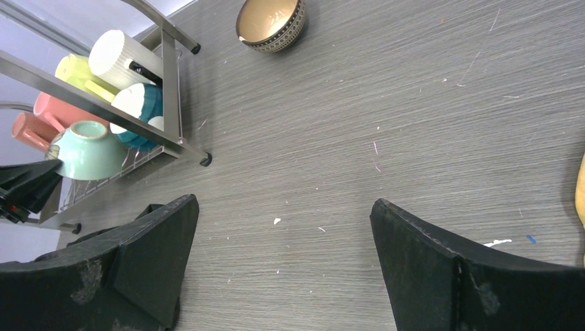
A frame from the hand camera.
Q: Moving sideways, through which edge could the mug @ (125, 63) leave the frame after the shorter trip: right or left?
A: left
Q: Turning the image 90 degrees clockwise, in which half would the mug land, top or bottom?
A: top
